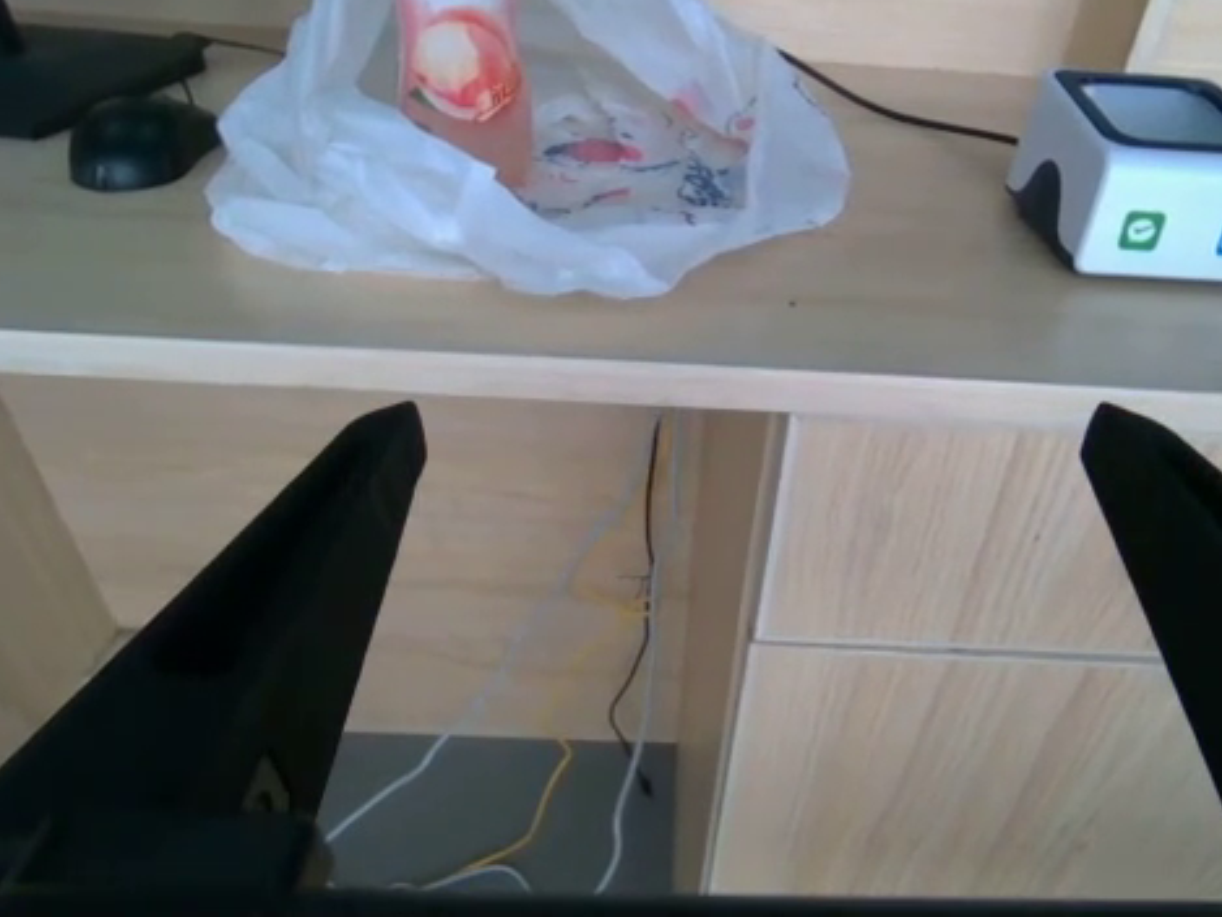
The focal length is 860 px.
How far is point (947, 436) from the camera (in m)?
0.34
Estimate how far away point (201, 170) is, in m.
0.45
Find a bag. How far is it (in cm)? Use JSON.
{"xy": [644, 173], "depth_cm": 46.8}
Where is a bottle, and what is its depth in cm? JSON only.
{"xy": [462, 42], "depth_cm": 39.6}
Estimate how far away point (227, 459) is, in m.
0.96
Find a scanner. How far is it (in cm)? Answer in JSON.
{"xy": [1160, 173], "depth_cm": 37.6}
